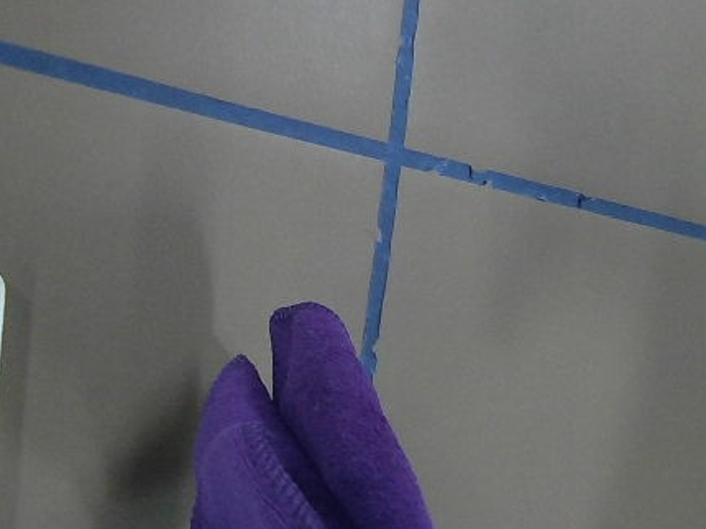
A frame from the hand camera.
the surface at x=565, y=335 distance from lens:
45.7cm
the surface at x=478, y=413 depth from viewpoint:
43.0cm
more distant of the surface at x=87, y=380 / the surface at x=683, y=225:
the surface at x=683, y=225
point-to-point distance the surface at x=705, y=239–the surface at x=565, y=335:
13.4cm
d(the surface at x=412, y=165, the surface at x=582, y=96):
12.8cm
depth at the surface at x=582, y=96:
47.0cm
